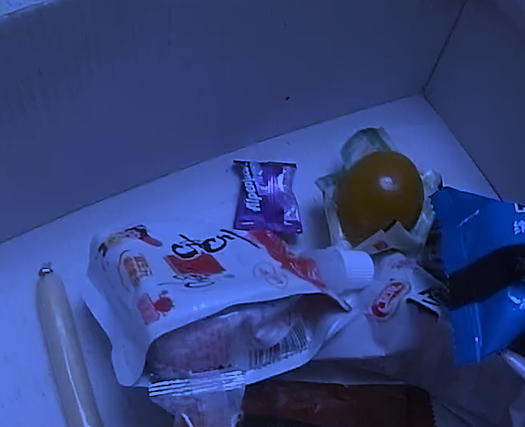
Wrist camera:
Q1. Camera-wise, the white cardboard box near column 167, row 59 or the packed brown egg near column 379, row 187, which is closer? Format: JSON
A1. {"value": "white cardboard box"}

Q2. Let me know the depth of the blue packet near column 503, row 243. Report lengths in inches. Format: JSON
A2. {"value_in": 7.2}

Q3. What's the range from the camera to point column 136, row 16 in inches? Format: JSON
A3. {"value_in": 7.6}

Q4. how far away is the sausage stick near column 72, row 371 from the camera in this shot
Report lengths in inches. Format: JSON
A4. {"value_in": 8.3}

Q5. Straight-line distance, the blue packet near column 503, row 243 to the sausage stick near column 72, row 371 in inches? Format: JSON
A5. {"value_in": 6.4}

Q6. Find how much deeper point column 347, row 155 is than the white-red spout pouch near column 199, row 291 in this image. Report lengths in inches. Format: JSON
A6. {"value_in": 3.7}

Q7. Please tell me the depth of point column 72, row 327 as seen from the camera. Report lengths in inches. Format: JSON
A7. {"value_in": 8.8}

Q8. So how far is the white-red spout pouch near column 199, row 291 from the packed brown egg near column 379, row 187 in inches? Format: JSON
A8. {"value_in": 4.1}

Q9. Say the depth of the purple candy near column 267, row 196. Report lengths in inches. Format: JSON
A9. {"value_in": 10.3}

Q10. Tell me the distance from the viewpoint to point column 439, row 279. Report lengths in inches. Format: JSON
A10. {"value_in": 8.7}

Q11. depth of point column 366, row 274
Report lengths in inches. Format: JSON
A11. {"value_in": 9.2}

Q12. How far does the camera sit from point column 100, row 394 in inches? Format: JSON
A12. {"value_in": 8.5}

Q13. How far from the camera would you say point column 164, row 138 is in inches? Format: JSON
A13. {"value_in": 9.8}

